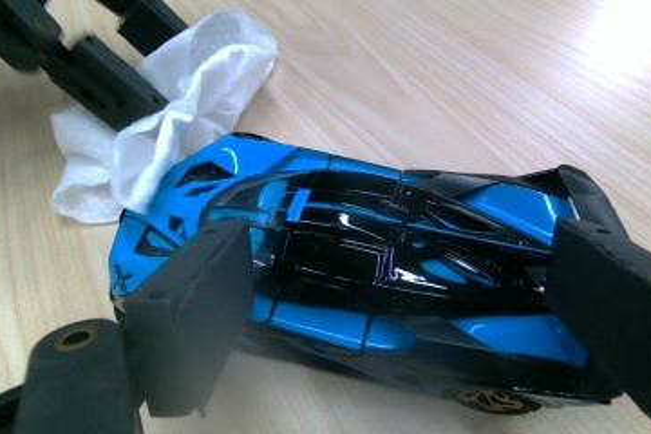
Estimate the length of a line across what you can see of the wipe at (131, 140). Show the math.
True span: about 10.5 cm
Edge pixels: (54, 191), (275, 48)
Span in pixels = sqrt((275 - 54)^2 + (191 - 48)^2) = 263 px
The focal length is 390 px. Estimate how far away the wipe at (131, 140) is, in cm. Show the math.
Depth = focal length * true span / span in pixels = 390 * 10.5 / 263 = 15.6 cm
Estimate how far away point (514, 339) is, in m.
0.093
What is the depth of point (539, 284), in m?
0.101
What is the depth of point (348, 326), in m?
0.097
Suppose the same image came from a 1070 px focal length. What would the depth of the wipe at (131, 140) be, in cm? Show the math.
Depth = focal length * true span / span in pixels = 1070 * 10.5 / 263 = 42.7 cm
